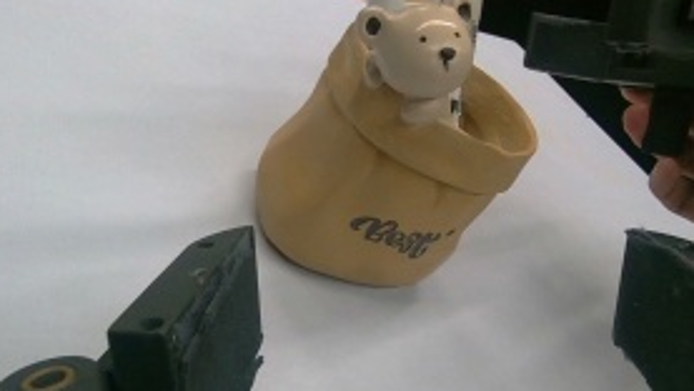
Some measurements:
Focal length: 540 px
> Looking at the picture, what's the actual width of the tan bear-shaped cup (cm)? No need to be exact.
7
